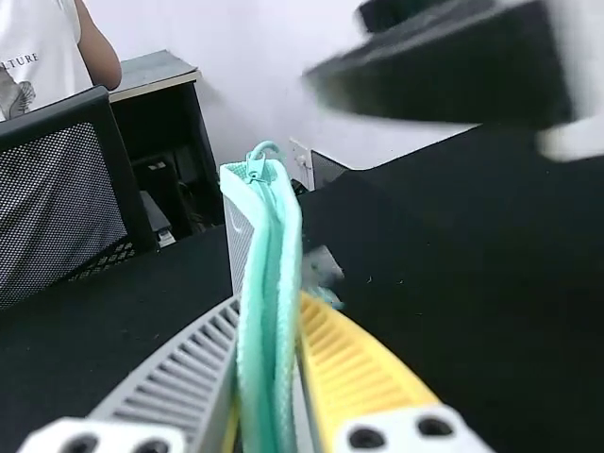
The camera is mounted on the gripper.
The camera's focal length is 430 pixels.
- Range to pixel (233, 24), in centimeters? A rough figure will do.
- 149cm
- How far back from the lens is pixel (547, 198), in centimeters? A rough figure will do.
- 48cm
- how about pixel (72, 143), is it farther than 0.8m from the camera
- No
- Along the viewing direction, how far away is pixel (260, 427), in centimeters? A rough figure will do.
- 10cm
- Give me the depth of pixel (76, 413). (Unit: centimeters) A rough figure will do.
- 36cm
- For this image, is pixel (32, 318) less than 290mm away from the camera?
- No
